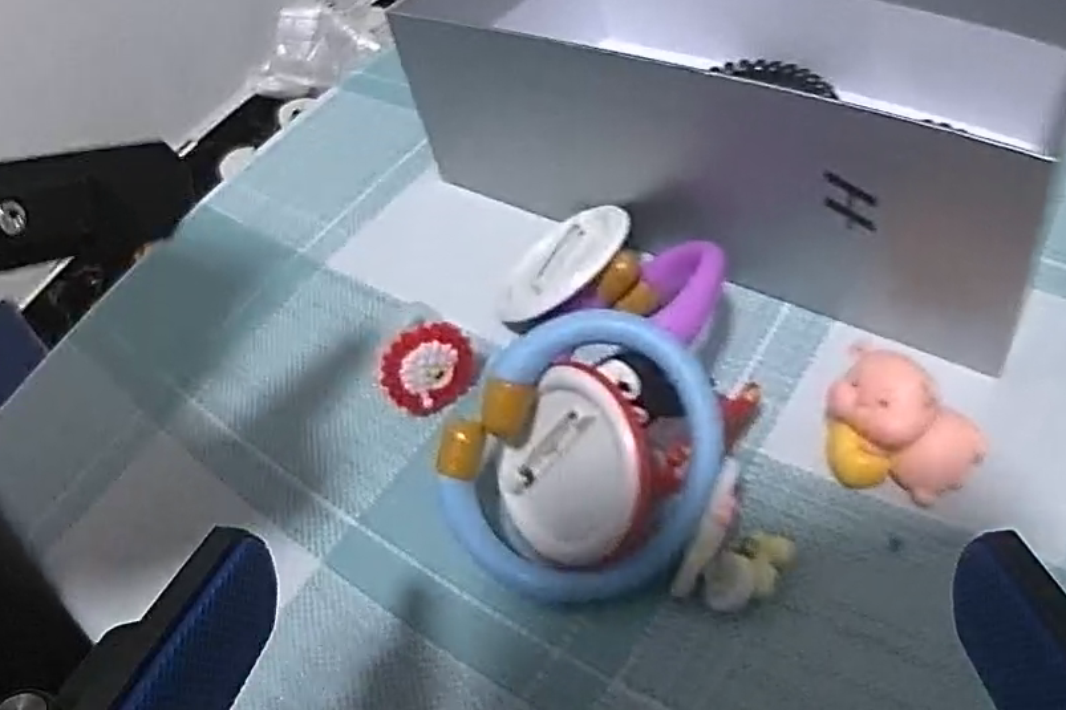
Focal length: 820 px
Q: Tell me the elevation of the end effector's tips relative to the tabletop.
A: 3.5 cm
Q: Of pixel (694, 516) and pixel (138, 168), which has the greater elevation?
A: Pixel (138, 168)
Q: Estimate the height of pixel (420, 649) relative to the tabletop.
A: 0.0 cm
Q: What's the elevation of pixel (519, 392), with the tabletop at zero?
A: 2.7 cm
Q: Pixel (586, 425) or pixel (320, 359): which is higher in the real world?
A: Pixel (586, 425)
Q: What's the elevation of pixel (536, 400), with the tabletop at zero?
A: 2.3 cm
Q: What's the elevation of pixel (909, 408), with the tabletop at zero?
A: 2.0 cm
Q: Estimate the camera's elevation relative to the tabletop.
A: 15.2 cm
